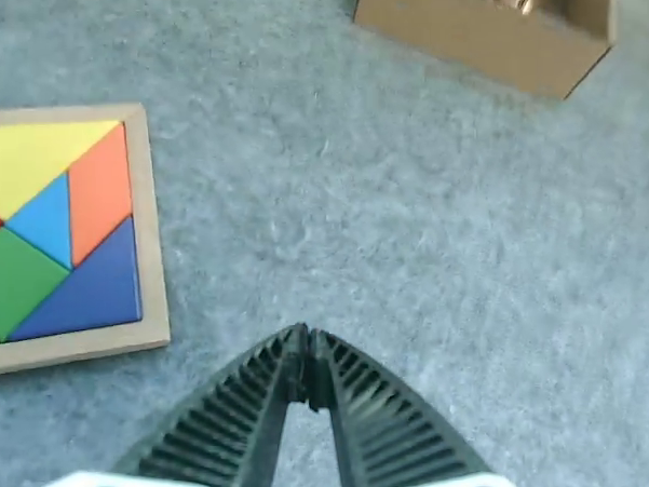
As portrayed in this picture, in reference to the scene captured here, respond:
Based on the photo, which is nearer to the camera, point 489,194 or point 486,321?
point 486,321

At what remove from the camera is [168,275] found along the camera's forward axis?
21.9 centimetres

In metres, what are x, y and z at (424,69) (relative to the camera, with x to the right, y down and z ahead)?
(0.063, -0.110, 0.307)

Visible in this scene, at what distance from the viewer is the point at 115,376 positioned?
0.198 m

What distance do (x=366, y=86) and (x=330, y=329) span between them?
0.151 m

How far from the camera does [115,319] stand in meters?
0.199

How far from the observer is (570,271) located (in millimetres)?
263

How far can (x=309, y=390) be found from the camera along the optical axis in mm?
115

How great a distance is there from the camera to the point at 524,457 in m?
0.214

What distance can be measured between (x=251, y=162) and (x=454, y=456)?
0.645 feet

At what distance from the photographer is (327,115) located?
276 millimetres

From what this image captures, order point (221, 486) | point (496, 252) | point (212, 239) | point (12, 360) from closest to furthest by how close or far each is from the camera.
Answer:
point (221, 486)
point (12, 360)
point (212, 239)
point (496, 252)

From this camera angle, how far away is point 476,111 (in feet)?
0.985

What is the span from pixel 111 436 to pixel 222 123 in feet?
0.514

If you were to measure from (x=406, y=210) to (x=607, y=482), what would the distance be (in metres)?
0.158

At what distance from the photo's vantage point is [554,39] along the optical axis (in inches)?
11.12

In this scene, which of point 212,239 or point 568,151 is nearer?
point 212,239

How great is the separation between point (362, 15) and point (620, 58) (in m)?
0.202

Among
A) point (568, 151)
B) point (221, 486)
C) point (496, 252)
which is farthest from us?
point (568, 151)

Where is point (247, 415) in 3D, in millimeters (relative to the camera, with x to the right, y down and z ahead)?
(-15, 33, 94)

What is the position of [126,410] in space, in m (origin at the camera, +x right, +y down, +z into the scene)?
(-0.076, 0.065, 0.192)

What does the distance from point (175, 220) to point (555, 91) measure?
249 mm
